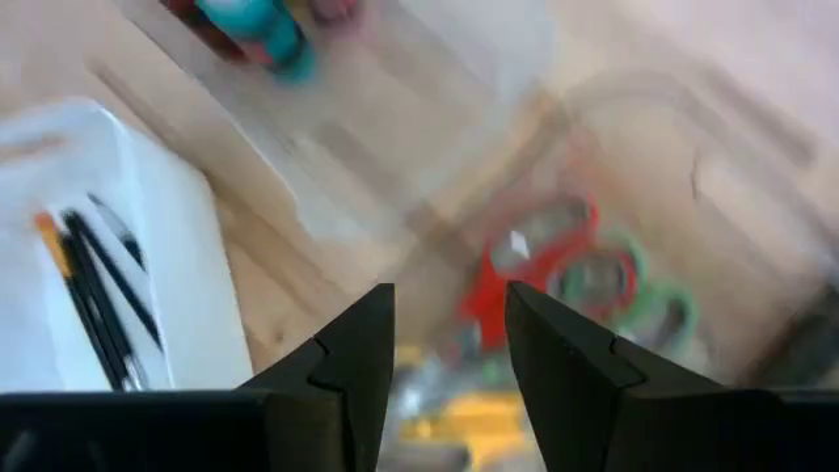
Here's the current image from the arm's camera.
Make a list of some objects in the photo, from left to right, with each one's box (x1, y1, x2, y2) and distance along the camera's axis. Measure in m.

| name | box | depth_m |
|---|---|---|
| white plastic bin | [0, 98, 252, 392] | 0.264 |
| black pen | [88, 193, 144, 269] | 0.278 |
| clear plastic bin | [121, 0, 555, 241] | 0.276 |
| teal paint bottle | [198, 0, 315, 83] | 0.217 |
| clear plastic bin | [384, 72, 836, 451] | 0.254 |
| yellow scissors | [400, 392, 536, 471] | 0.245 |
| red scissors | [460, 194, 599, 350] | 0.259 |
| green scissors | [615, 282, 699, 359] | 0.247 |
| black plastic object | [746, 287, 839, 388] | 0.230 |

